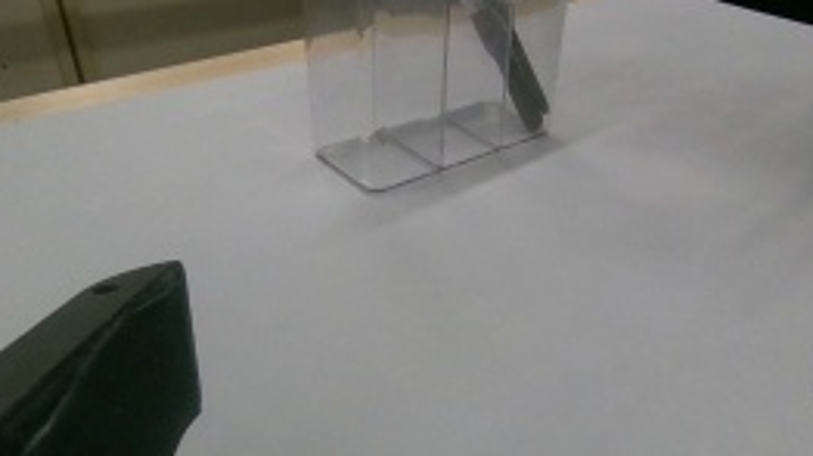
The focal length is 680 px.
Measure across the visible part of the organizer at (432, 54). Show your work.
Actual span ~ 13.2 cm
Opposite edges: (309, 75), (559, 48)
Apparent span = sqrt((559 - 309)**2 + (75 - 48)**2) = 251 px
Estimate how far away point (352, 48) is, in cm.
30.0
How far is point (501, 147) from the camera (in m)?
0.370
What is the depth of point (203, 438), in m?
0.205
